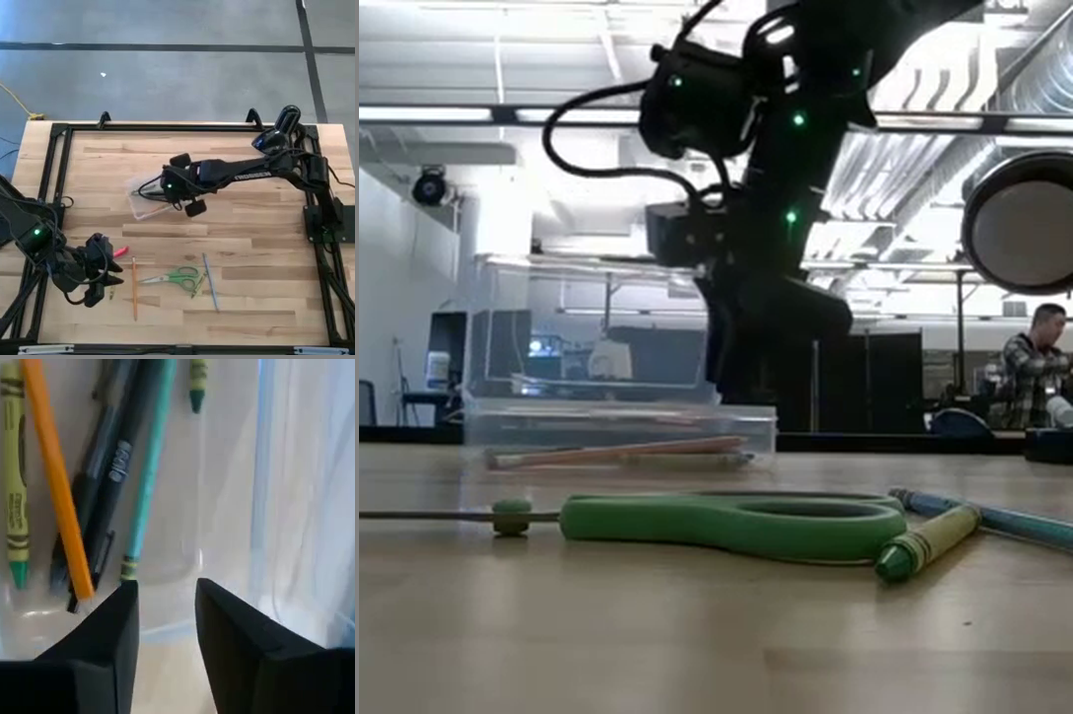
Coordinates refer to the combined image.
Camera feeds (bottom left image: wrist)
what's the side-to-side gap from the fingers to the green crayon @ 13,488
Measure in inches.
Best guess: 2.4 inches to the left.
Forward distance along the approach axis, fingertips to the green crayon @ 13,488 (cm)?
Close to 3.2 centimetres.
